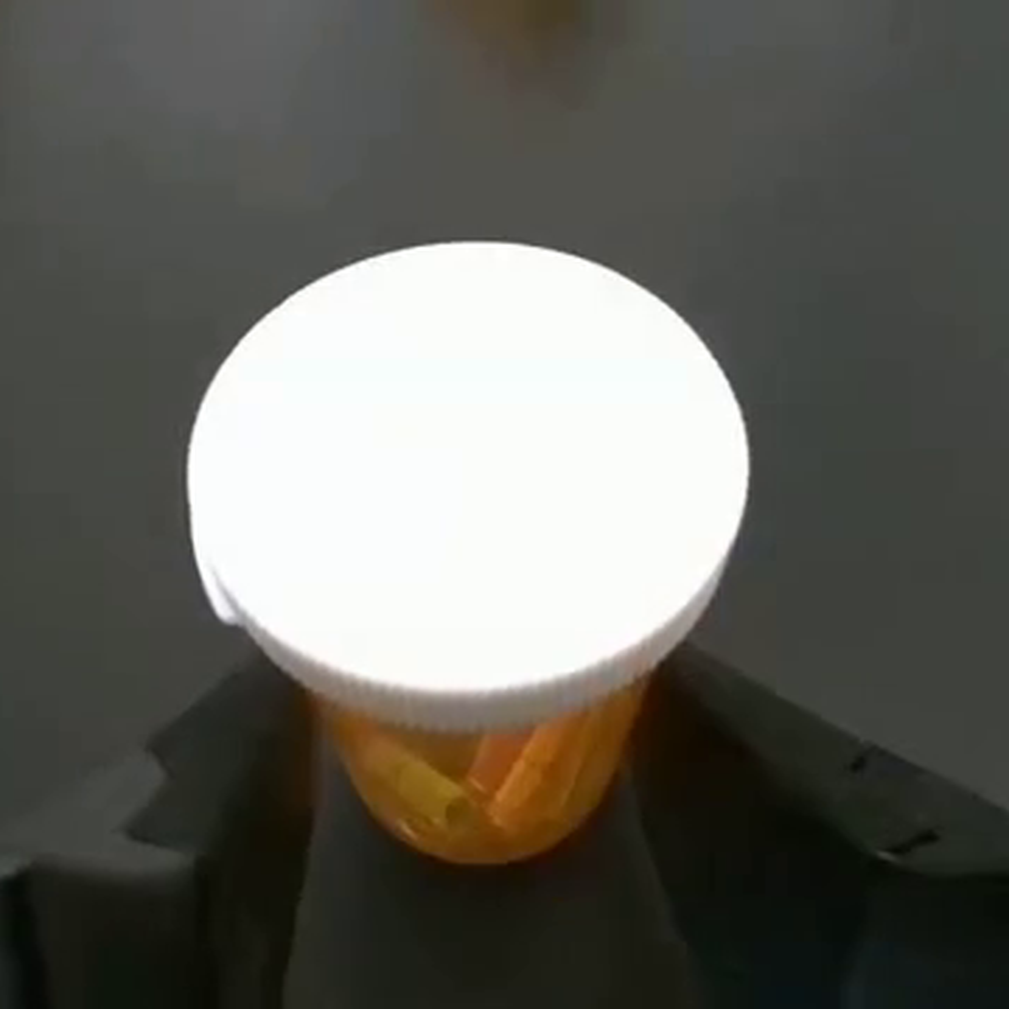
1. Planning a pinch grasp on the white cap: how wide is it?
4.5 centimetres
